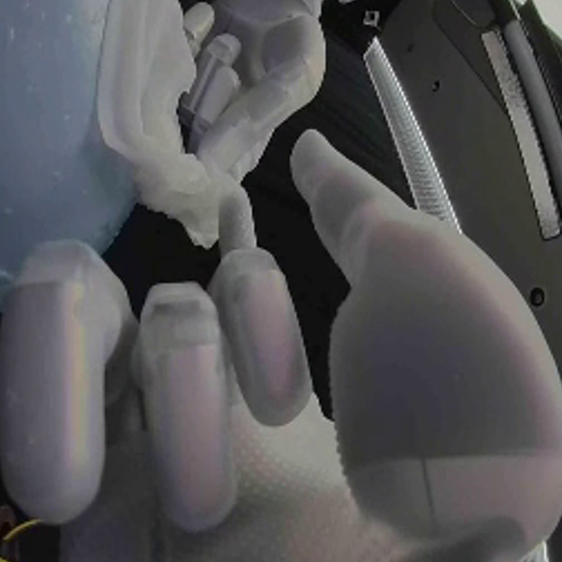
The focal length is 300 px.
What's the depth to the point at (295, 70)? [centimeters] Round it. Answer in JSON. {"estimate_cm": 16}
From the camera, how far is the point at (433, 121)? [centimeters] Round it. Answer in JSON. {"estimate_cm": 175}
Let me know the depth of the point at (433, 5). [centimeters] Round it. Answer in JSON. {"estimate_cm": 181}
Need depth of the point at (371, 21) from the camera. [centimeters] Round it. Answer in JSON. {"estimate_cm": 228}
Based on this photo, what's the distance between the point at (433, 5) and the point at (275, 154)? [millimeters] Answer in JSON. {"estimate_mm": 2061}
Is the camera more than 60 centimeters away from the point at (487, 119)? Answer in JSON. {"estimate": true}
